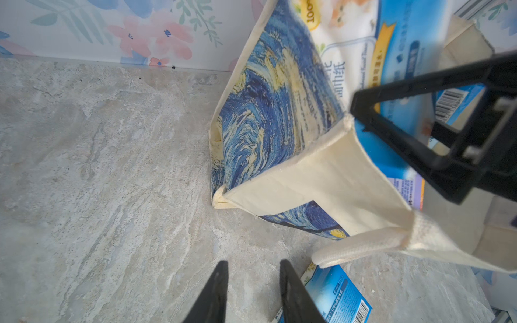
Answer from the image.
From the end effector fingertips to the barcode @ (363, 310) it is 11.9 inches.
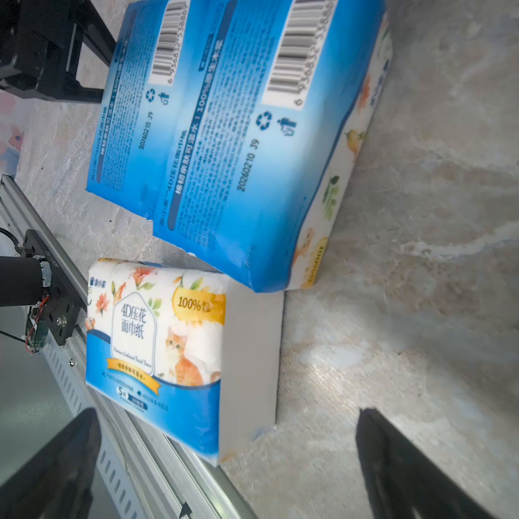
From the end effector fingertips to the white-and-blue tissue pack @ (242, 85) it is 5.3 inches.
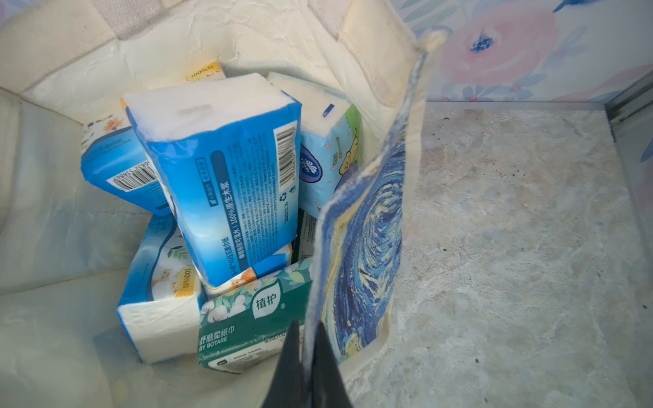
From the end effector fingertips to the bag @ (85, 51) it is 9.4 inches.
